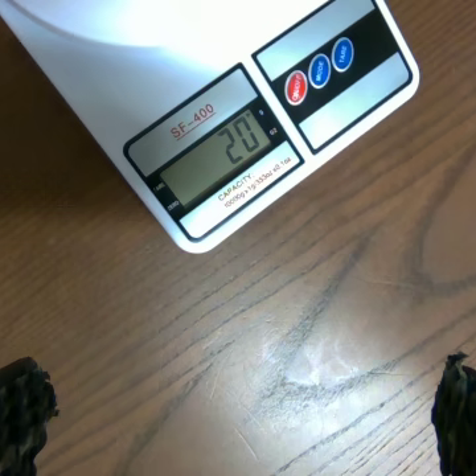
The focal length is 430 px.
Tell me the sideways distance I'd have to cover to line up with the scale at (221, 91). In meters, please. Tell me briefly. About 0.011 meters to the left, I think.
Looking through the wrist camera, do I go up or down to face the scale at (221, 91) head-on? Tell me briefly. Up from the camera's view.
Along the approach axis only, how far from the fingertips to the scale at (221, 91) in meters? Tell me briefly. Roughly 0.133 meters ahead of the tips.
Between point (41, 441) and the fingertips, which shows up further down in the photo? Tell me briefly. In the photo, point (41, 441) appears further down.
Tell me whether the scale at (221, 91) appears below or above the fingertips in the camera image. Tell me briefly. In the camera image, the scale at (221, 91) is above the fingertips.
